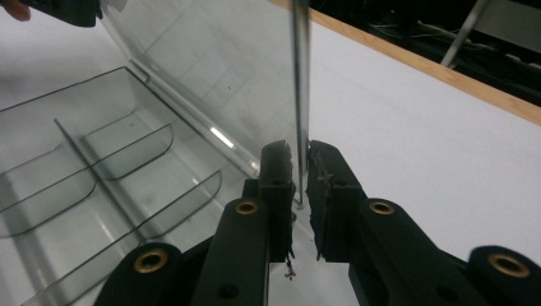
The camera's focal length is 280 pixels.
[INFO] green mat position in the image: Not in frame
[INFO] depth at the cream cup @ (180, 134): Not in this picture
